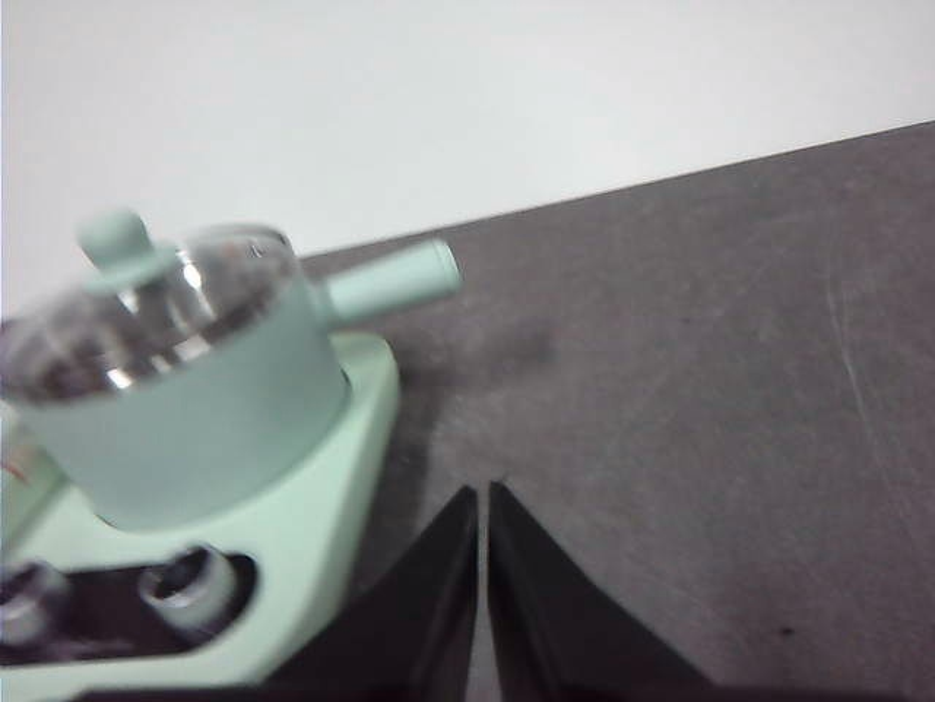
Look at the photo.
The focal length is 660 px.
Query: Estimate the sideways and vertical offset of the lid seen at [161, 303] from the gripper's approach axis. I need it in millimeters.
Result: left by 155 mm, down by 24 mm
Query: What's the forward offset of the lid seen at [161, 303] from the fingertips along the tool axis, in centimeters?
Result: around 20 cm
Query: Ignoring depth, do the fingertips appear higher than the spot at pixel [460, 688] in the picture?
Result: yes
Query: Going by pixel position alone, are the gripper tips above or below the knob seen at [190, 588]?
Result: above
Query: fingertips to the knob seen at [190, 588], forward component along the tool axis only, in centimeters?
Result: around 11 cm
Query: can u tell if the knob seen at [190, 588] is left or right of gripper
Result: left
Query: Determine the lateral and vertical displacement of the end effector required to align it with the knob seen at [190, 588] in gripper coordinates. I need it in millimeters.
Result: left by 117 mm, down by 114 mm
